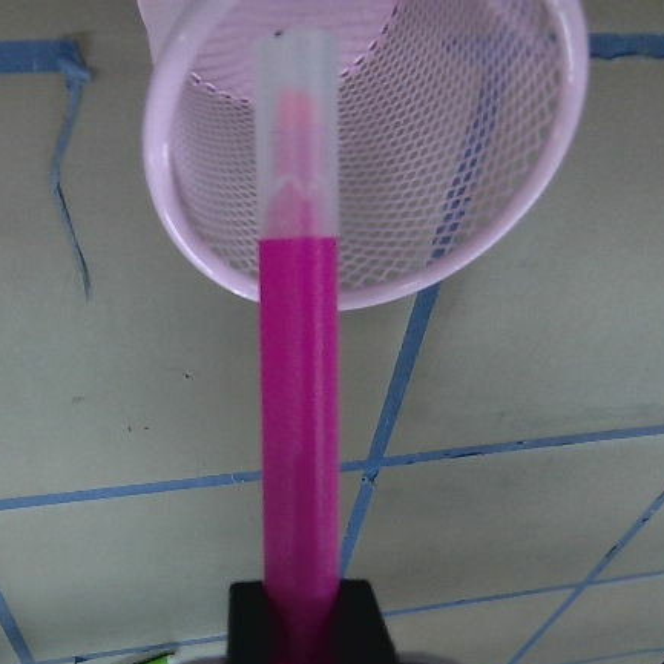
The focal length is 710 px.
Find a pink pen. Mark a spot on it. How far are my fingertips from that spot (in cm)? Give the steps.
Where the fingertips would meet: pixel (299, 624), depth ≈ 16.0 cm
Pink pen: pixel (296, 60), depth ≈ 12.4 cm
Forward = object depth − fingertip depth = 12.4 − 16.0 = -3.6 cm
Right of the fingertips ≈ -0.3 cm
Down from the fingertips ≈ -11.1 cm
Total distance = √(forward² + right² + down²) = √((-3.6)² + (-0.3)² + (-11.1)²) = 11.7 cm
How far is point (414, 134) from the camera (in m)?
0.196
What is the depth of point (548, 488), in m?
0.481
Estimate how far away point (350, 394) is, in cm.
36.8
